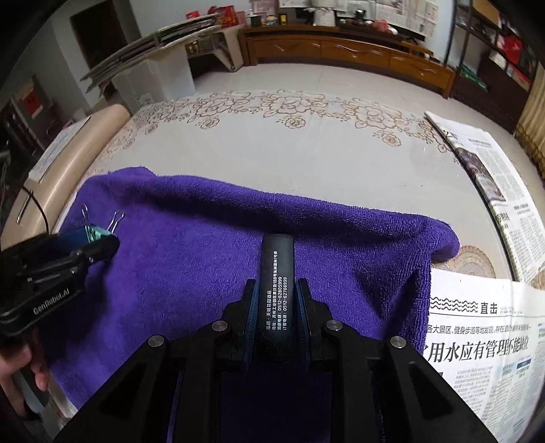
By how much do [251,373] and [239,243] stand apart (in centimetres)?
8.7

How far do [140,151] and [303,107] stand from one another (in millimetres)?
231

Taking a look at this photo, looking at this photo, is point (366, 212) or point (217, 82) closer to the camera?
point (366, 212)

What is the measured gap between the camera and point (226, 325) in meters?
0.074

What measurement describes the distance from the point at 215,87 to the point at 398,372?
172.5 cm

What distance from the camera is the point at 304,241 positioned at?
0.135 metres

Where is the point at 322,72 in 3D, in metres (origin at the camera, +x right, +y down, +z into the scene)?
(0.348, -1.210, 1.215)

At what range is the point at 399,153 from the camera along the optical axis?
18.4 cm

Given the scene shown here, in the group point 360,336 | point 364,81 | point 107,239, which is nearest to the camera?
point 360,336

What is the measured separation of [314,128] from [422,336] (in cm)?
21.5

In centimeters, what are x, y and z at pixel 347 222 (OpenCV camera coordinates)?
(4.0, -0.6, 11.4)

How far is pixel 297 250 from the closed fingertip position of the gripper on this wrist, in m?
0.029

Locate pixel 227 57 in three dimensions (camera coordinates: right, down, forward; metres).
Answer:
(-0.422, -1.496, 1.287)

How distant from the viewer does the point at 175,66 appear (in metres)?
0.918

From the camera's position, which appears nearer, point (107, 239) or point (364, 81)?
point (107, 239)

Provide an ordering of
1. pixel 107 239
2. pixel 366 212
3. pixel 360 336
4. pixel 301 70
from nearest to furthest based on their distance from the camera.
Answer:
pixel 360 336
pixel 366 212
pixel 107 239
pixel 301 70

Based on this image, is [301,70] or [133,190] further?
[301,70]

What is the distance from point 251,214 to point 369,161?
129mm

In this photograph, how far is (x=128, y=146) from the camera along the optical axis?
9.85 inches

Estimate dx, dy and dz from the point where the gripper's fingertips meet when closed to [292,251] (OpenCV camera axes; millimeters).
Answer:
(9, -25, 0)

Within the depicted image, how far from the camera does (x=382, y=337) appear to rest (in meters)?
0.103

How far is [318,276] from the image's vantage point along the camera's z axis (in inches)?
5.06

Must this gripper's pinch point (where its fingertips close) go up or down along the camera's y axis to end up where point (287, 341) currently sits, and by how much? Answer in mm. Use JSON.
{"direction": "down", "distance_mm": 22}

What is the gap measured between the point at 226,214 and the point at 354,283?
96mm

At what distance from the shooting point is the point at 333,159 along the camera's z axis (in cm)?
18.4

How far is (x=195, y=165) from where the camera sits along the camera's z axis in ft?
0.656

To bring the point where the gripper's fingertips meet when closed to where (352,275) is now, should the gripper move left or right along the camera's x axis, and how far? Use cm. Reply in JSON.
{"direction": "right", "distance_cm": 4.7}
